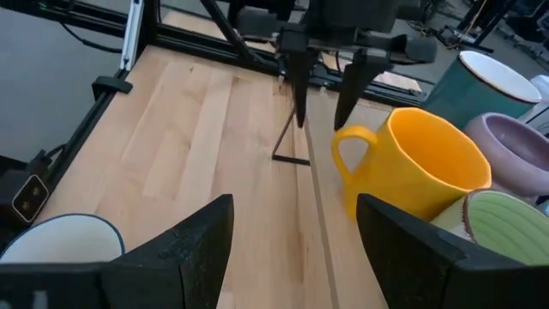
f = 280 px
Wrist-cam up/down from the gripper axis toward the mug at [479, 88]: Up
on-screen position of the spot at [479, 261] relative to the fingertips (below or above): Below
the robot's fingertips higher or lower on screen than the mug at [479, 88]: Lower
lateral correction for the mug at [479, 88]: 20.0 cm to the right
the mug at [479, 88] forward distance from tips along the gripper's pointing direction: 19.5 cm
